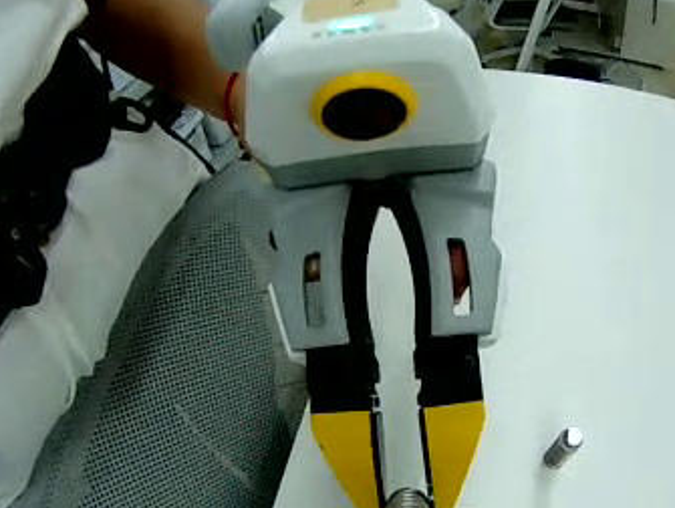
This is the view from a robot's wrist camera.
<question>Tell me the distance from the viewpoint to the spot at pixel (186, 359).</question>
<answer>31 centimeters</answer>
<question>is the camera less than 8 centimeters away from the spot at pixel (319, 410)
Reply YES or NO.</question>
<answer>NO</answer>
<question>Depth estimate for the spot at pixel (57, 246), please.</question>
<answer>19 centimeters</answer>
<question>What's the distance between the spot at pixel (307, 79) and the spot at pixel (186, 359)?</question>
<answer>27 centimeters</answer>
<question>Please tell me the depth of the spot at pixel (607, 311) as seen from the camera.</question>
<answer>32 centimeters</answer>
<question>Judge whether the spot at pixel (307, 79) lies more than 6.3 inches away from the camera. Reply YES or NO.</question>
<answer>NO</answer>
